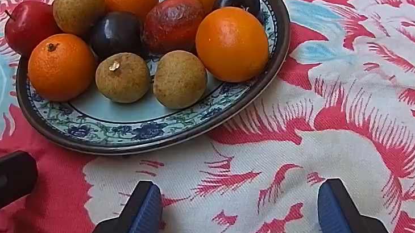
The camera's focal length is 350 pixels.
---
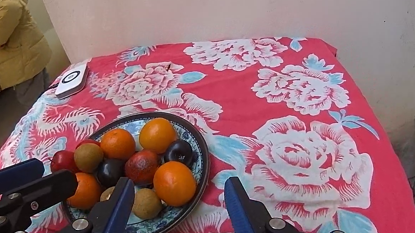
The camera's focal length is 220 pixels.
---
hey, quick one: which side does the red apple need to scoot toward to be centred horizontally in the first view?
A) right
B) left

A) right

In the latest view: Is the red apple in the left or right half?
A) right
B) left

B) left

